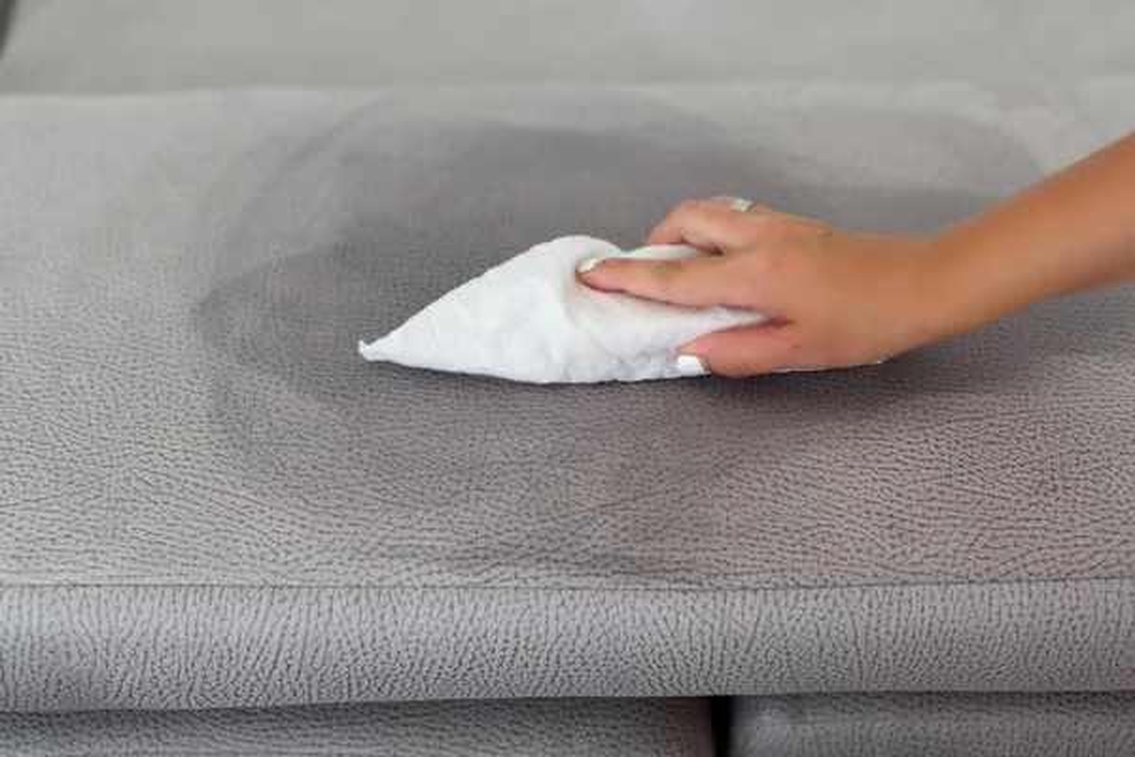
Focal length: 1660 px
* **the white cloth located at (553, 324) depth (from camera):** 70.3 centimetres
